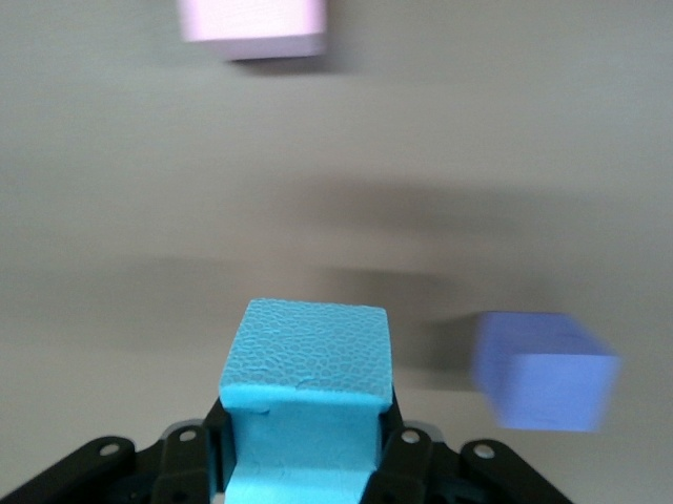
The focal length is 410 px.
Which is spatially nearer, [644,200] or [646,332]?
[644,200]

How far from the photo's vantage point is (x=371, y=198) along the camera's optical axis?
0.282 meters

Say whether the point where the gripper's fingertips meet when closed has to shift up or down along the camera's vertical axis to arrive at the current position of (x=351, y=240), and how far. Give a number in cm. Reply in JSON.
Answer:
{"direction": "up", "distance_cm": 6.9}

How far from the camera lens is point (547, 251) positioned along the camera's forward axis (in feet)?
0.967

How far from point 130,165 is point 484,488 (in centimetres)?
27.5

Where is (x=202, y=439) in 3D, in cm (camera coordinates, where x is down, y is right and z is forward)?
(5.3, -3.9, 11.4)

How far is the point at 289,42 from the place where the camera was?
0.205m

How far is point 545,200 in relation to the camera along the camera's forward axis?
0.283 metres

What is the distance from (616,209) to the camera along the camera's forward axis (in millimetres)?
285

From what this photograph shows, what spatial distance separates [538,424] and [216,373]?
0.240 m

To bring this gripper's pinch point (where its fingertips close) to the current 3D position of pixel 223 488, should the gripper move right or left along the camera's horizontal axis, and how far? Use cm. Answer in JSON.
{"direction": "left", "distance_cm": 2.5}

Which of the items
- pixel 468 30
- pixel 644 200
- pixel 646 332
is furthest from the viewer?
pixel 646 332

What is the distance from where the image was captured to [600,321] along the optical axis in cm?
31.3

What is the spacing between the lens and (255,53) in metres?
0.224

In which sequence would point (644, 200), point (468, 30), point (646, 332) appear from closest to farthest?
point (468, 30) → point (644, 200) → point (646, 332)

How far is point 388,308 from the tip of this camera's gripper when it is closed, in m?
0.153

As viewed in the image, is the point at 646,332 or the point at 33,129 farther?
the point at 646,332

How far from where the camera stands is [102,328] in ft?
1.023

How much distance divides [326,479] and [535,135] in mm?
244

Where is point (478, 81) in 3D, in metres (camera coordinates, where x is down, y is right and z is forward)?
(-0.110, 0.089, 0.258)

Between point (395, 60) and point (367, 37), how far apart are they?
0.022m

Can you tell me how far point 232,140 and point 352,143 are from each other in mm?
79

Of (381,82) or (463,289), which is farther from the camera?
(463,289)

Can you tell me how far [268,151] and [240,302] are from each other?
4.49 inches

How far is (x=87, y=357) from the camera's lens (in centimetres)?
32.0

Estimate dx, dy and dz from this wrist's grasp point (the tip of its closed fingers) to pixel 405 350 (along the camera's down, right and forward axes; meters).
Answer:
(0.016, 0.063, 0.155)

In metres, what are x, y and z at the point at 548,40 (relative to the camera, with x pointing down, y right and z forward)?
(-0.133, 0.130, 0.251)
